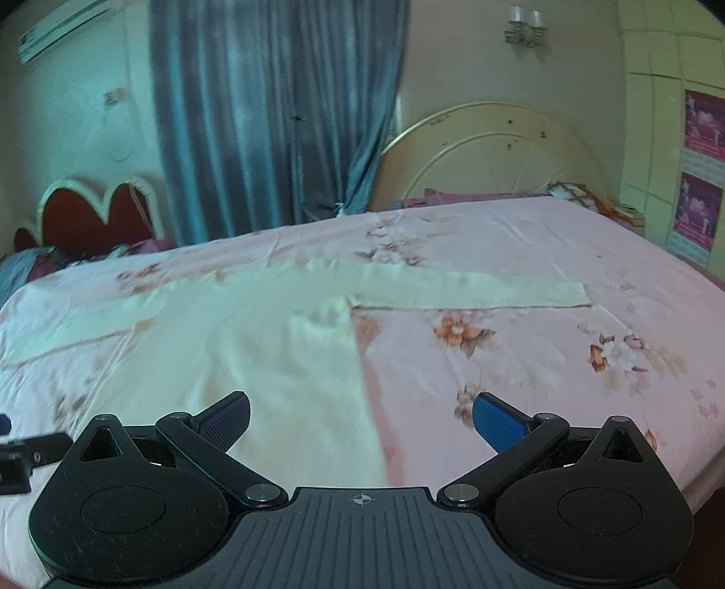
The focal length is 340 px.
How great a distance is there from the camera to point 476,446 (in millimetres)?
280

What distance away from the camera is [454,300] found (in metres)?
0.495

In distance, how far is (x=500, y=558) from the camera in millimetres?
38

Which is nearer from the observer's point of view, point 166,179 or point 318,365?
point 318,365

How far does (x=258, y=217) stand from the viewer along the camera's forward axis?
181.4cm

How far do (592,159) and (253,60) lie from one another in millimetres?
2354

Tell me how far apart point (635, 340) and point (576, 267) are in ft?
0.741

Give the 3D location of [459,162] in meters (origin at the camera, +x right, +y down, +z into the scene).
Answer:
(0.574, -0.900, 1.821)

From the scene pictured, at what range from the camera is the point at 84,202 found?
150.8 cm

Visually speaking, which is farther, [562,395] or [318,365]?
[318,365]

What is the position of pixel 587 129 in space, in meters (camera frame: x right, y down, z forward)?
(1.637, -1.338, 1.782)

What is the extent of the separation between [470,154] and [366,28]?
97.1 cm

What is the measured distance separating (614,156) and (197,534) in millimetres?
3033

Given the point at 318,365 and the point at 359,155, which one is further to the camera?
the point at 359,155

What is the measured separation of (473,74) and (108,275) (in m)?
2.055

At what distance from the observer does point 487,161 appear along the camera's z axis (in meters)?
1.830

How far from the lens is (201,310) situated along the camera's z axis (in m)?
0.520

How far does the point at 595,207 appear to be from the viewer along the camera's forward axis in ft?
5.701

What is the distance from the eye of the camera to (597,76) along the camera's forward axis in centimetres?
157.0

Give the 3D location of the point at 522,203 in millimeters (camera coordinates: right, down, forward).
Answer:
(469, -325, 880)

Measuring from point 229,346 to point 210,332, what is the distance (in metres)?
0.056

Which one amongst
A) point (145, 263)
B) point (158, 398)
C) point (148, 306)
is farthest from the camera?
point (145, 263)

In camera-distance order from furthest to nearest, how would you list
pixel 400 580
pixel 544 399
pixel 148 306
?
pixel 148 306
pixel 544 399
pixel 400 580
